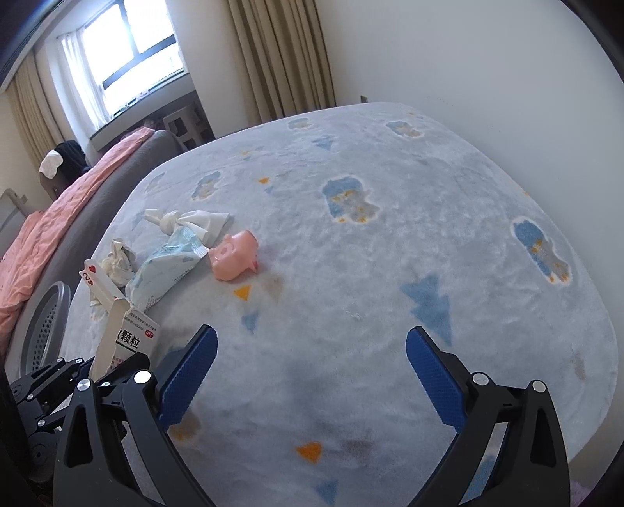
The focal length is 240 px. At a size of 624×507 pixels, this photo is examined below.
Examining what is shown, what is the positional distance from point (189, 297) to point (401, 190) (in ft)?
0.785

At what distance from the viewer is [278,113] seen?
159.8 cm

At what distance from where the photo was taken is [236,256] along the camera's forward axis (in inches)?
7.34

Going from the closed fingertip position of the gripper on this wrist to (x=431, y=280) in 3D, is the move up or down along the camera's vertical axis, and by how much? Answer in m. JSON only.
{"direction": "up", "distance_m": 0.022}

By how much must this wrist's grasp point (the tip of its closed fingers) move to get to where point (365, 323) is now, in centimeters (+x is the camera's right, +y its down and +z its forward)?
(3.4, 0.6, 2.6)

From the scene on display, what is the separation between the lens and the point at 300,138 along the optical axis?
1.247 feet

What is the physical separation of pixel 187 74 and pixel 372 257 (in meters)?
2.278

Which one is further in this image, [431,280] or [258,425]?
[431,280]

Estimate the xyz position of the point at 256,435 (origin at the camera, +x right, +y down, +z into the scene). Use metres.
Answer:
(-0.035, 0.109, 0.118)

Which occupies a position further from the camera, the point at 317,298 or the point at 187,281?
the point at 187,281

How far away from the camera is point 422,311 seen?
0.496 ft

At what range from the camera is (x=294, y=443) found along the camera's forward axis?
0.368ft

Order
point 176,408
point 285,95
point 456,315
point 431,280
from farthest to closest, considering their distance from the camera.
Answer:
point 285,95 > point 431,280 > point 456,315 > point 176,408

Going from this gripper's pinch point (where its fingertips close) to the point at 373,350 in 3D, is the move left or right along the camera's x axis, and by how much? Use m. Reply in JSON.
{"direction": "right", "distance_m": 0.037}

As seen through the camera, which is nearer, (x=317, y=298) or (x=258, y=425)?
(x=258, y=425)

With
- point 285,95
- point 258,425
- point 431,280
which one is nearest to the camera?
point 258,425

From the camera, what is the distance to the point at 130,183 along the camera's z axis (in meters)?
0.657

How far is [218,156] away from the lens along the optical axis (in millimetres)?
413

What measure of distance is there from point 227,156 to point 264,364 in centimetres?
38.7

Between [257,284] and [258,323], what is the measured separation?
36 mm

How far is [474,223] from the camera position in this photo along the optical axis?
0.189 meters

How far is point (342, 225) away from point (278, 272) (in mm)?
73

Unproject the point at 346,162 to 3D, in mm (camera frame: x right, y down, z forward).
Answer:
(44, -129, 294)

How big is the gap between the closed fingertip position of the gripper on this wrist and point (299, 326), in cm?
3.7

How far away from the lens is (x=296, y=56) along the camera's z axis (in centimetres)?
124.5

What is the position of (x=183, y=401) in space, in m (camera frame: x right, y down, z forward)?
(-0.049, 0.053, 0.069)

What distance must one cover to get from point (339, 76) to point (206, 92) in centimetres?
107.0
